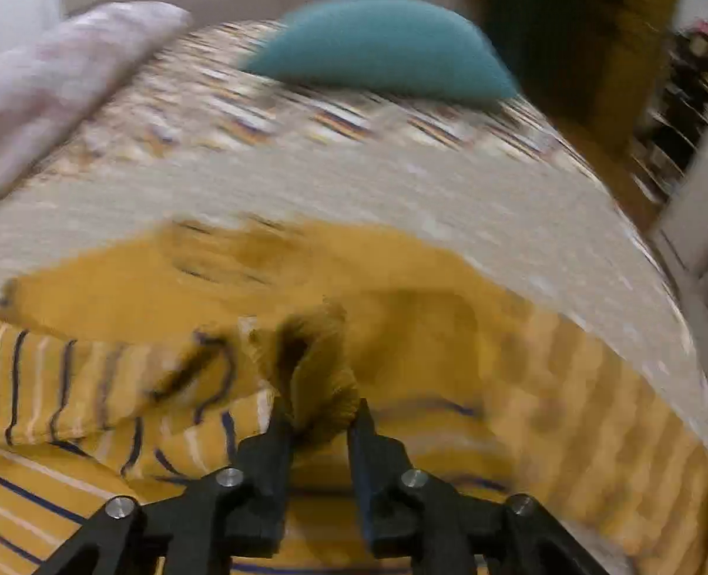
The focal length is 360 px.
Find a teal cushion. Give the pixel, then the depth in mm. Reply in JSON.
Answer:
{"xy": [376, 51], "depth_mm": 468}

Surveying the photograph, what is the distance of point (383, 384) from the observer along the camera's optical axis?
0.178 metres

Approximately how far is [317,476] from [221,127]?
45.1 centimetres

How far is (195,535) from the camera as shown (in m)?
0.054

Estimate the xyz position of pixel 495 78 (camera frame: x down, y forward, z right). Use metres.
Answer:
(-0.333, 0.476, 0.230)

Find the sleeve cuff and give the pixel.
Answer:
[317, 374]

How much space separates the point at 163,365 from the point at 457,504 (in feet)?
0.533

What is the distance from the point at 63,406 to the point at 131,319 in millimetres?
81

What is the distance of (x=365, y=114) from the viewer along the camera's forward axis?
47.7cm

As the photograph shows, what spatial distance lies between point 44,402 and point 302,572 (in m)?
0.175

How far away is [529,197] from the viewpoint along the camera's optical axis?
1.237ft

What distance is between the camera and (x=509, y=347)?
0.692ft

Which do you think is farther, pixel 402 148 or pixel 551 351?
pixel 402 148

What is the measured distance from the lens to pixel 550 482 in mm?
158

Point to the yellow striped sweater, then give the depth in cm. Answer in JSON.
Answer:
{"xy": [88, 397], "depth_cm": 15.2}

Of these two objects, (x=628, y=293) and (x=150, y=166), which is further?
(x=150, y=166)

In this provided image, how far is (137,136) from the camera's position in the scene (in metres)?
0.431

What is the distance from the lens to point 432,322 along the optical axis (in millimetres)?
203

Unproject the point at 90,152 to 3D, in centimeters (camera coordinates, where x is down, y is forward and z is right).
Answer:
(-21.2, 40.5, -38.2)

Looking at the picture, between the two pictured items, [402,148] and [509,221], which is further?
[402,148]
